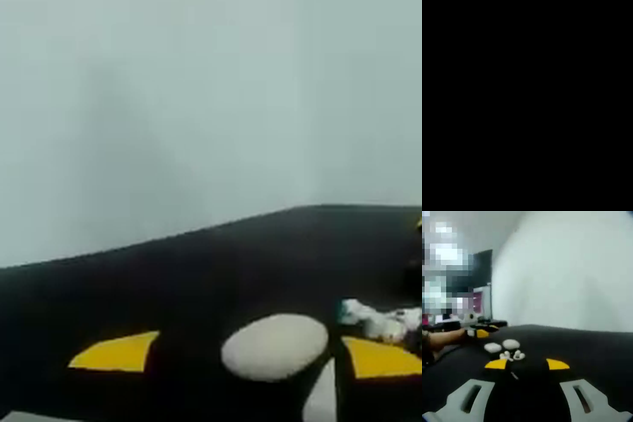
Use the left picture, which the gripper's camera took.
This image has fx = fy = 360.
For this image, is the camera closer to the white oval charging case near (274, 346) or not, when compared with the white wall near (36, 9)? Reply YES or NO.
YES
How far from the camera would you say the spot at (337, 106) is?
81.6 centimeters
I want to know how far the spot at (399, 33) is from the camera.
66.9 centimeters
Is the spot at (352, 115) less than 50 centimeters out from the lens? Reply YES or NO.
NO
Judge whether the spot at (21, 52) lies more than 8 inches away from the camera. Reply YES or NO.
YES
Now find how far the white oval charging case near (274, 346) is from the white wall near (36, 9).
54.6 centimeters
